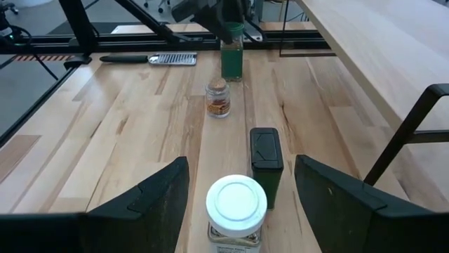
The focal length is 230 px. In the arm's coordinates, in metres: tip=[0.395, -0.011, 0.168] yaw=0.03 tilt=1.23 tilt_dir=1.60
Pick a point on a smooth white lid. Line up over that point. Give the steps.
Smooth white lid: at (236, 199)
Spot straight below the gripper: (240, 229)
Offset right in the image ≈ -0.001 m
Offset up in the image ≈ 0.021 m
Image right, in the arm's axes = (cos(yaw), sin(yaw)) = (cos(0.03), sin(0.03)) = (1.000, 0.030)
Image up, in the arm's axes = (-sin(yaw), cos(yaw)) = (-0.030, 1.000)
Move = offset right × image right + offset up × image up = -0.001 × (1.000, 0.030) + 0.021 × (-0.030, 1.000) = (-0.002, 0.021) m
Target = tip + move = (0.395, -0.011) + (-0.002, 0.021) = (0.393, 0.010) m
Distance to move = √((-0.002)² + 0.021²) = 0.021 m
Lined up already (within 0.02 m)? 0.021 ≥ 0.02, so no
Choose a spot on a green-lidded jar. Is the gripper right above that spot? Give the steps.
Green-lidded jar: at (231, 49)
Spot straight below the gripper: (240, 229)
Offset right in the image ≈ 0.005 m (as if seen from straight overhead; perspective puts the point's pixel left of the landing spot)
Offset up in the image ≈ 0.348 m
Image right, in the arm's axes = (cos(yaw), sin(yaw)) = (cos(0.03), sin(0.03)) = (1.000, 0.030)
Image up, in the arm's axes = (-sin(yaw), cos(yaw)) = (-0.030, 1.000)
Move = offset right × image right + offset up × image up = 0.005 × (1.000, 0.030) + 0.348 × (-0.030, 1.000) = (-0.005, 0.348) m
Target = tip + move = (0.395, -0.011) + (-0.005, 0.348) = (0.390, 0.337) m
Distance to move = √((-0.005)² + 0.348²) = 0.348 m
Lined up (within 0.02 m)? 0.348 ≥ 0.02, so no
